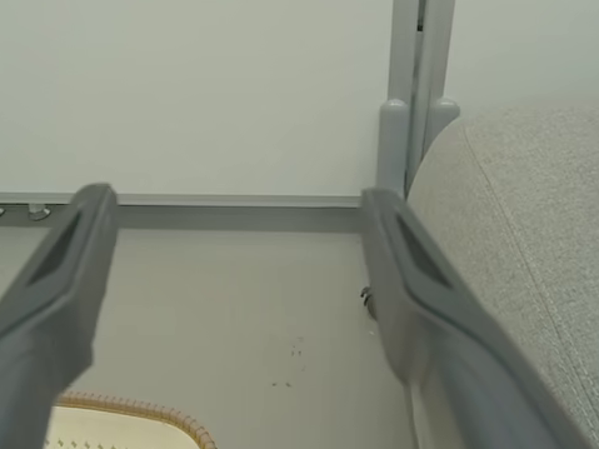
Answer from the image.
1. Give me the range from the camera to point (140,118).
0.881m
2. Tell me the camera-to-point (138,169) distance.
0.930m
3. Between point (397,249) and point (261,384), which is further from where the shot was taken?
point (261,384)
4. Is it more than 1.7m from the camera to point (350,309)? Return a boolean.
false
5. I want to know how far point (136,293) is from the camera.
0.874m
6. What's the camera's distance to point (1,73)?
0.841m
